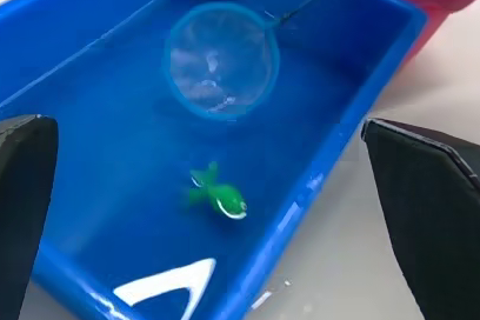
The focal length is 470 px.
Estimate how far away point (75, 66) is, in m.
0.311
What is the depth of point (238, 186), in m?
0.266
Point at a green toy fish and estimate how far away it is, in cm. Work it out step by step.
Location: (225, 195)
Opposite edges: (194, 171), (231, 218)
Size in the image = √((231 − 194)² + (218 − 171)²) = 60 px
Real size ≈ 3.5 cm
Distance from the camera = focal length × real size ÷ size in the image = 470 × 3.5 ÷ 60 = 27.4 cm
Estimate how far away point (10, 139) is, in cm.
7.4
